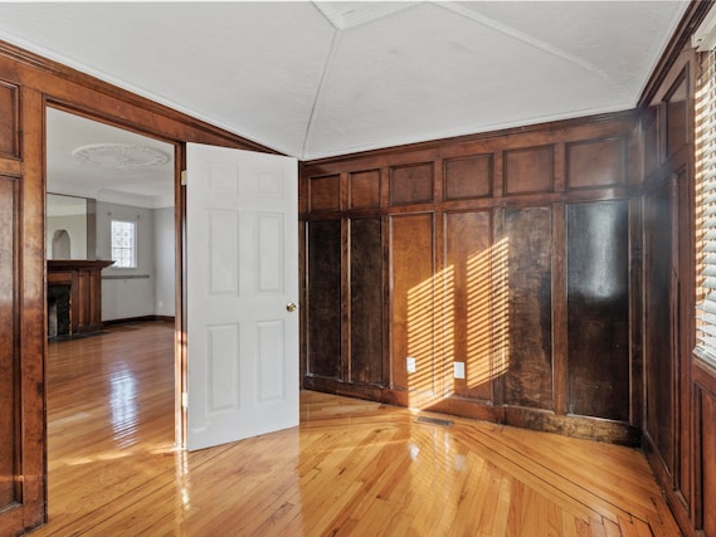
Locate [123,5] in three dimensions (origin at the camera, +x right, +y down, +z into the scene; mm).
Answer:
(-1036, -1166, 1751)

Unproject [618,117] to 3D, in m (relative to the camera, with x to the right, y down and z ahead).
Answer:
(1.73, -1.00, 2.55)

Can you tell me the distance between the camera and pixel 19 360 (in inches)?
73.4

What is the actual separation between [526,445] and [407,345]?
44.8 inches

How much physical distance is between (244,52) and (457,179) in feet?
5.79

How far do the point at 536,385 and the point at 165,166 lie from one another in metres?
5.50

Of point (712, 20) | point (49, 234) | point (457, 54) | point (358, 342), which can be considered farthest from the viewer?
point (49, 234)

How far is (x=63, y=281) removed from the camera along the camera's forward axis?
266 inches

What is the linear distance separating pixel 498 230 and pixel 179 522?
8.66 feet

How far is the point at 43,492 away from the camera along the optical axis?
1916 mm

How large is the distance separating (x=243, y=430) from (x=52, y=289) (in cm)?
594

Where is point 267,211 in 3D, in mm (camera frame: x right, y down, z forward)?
(-666, -418, 2888)

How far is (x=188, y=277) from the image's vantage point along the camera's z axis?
8.44ft

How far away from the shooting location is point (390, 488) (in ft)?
6.94

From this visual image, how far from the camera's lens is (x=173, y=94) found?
245 centimetres

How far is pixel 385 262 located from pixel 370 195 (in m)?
0.61

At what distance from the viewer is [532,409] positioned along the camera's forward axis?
9.27 ft

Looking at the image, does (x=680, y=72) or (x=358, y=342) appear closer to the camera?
(x=680, y=72)

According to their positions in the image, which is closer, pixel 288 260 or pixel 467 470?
pixel 467 470

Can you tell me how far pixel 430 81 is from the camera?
96.4 inches

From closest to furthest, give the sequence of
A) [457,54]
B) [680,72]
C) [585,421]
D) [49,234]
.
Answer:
1. [680,72]
2. [457,54]
3. [585,421]
4. [49,234]

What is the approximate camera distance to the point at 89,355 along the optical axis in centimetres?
533

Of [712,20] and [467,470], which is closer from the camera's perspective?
[712,20]
